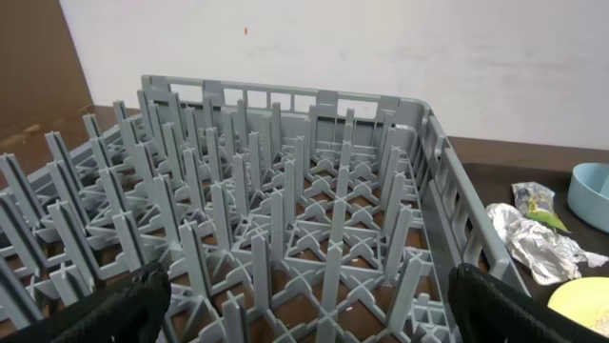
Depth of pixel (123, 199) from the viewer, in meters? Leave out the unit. 0.365
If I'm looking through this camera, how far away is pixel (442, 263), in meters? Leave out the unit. 0.285
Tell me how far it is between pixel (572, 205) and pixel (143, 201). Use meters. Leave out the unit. 0.543
